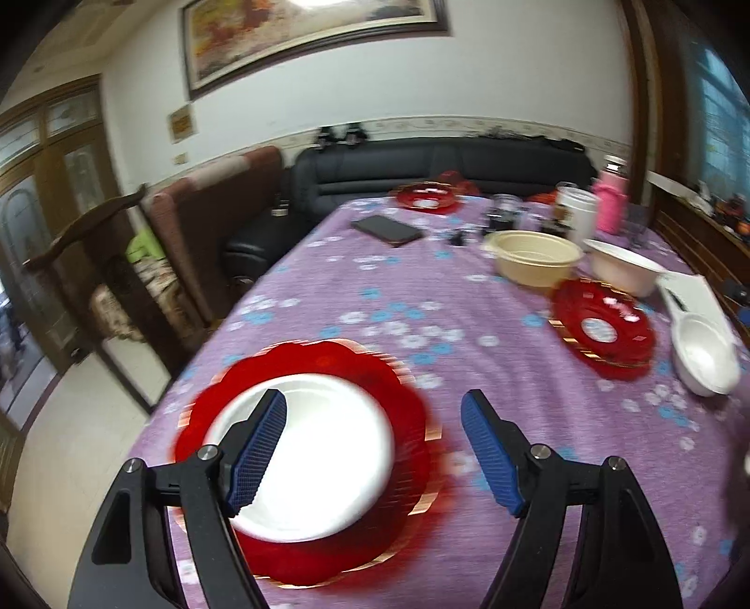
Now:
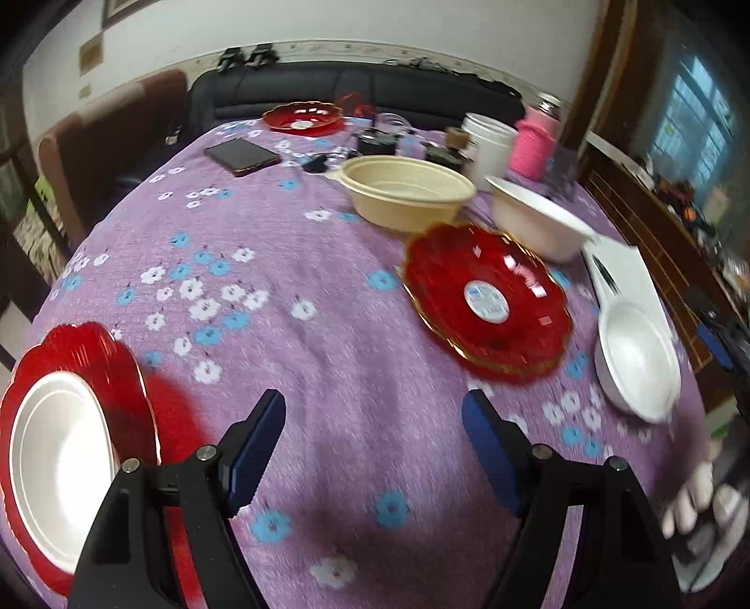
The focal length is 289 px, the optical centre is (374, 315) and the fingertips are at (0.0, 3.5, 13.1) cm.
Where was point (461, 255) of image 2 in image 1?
[578, 300]
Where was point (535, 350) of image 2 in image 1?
[634, 358]
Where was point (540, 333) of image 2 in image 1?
[635, 347]
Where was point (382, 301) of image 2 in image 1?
[537, 333]
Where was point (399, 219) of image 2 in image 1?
[536, 277]
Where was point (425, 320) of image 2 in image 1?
[571, 342]
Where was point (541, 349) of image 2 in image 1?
[637, 357]
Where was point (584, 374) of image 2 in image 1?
[668, 373]
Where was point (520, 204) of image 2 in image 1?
[611, 258]
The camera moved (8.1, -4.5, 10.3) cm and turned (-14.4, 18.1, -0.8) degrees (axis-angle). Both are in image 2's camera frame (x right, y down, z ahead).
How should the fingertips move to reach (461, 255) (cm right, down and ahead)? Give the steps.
Same point in image 1: (578, 300)
Lens distortion: too large to triangulate
Depth by eye: about 26.5 cm
Right of the camera: about 8.4 cm
Down from the camera: about -5.8 cm
From the fingertips = (right, down, depth) - fingertips = (8.4, -5.8, 26.5) - (0.0, 3.5, 13.1) = (8.4, -9.3, 13.4) cm
Between the fingers? no
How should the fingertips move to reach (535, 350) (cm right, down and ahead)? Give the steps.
Same point in image 1: (634, 358)
Lens distortion: too large to triangulate
Depth by eye: about 20.6 cm
Right of the camera: about 13.0 cm
Down from the camera: about 2.8 cm
From the fingertips = (right, down, depth) - fingertips = (13.0, 2.8, 20.6) - (0.0, 3.5, 13.1) = (13.0, -0.7, 7.5) cm
Between the fingers? no
